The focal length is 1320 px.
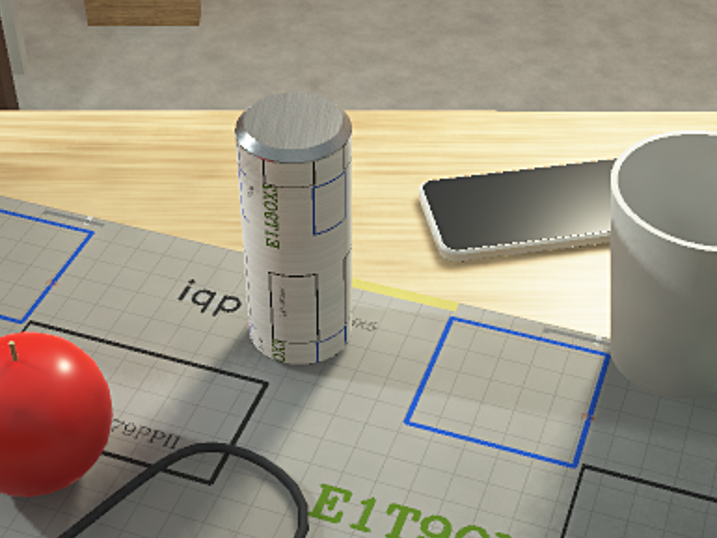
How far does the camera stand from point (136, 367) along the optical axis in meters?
0.668

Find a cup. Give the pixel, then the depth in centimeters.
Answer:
(689, 287), 59.3 centimeters

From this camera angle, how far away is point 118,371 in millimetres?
665

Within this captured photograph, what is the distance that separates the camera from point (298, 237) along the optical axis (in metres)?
0.609

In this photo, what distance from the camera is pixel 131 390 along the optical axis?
0.656 m

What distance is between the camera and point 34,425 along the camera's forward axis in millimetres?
561

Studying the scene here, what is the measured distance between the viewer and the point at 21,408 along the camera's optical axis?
0.560m

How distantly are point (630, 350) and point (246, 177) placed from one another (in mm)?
206

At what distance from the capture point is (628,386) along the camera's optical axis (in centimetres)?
65.9

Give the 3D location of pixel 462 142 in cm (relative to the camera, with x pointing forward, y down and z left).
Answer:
(81.6, -7.8, -6.4)

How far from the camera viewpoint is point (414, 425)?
2.095ft

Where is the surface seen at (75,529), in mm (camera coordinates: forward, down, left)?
(584, 116, 126)

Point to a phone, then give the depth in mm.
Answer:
[520,211], 752 mm

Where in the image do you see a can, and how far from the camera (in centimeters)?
(297,226), 60.5 centimeters
